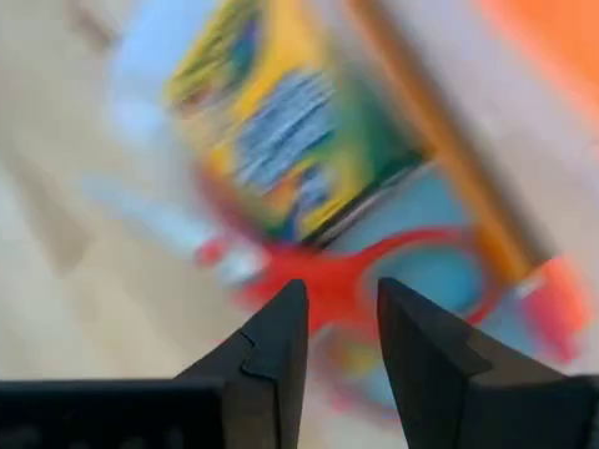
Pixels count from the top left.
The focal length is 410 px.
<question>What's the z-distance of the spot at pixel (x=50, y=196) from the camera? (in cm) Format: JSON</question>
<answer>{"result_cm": 23.3}</answer>
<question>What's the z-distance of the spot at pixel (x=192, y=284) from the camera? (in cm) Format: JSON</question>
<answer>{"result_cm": 20.1}</answer>
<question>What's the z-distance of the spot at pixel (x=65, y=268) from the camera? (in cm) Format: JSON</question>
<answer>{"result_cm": 22.7}</answer>
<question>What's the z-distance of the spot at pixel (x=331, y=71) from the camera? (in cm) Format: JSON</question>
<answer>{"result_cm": 17.9}</answer>
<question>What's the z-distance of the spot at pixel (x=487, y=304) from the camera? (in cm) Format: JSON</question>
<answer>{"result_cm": 16.0}</answer>
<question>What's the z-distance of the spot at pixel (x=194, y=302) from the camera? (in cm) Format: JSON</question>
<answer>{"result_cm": 20.1}</answer>
